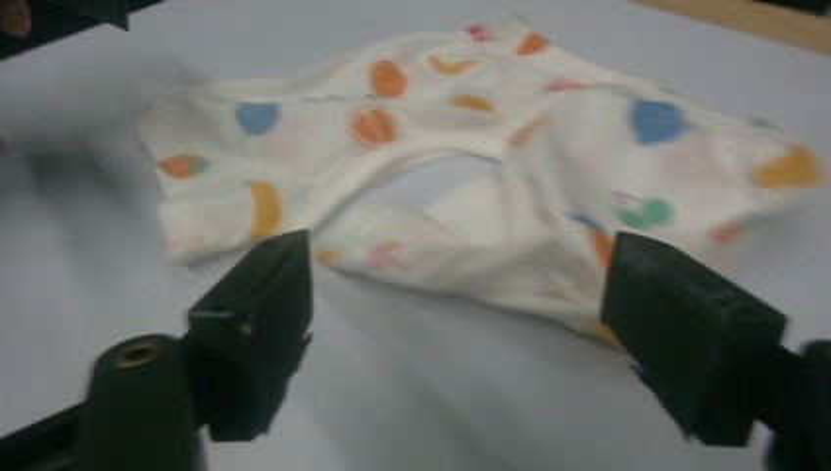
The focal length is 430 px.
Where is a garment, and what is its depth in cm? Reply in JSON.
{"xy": [618, 159], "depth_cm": 20.4}
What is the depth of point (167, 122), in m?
0.26
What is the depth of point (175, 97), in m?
0.27
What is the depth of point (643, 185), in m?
0.20
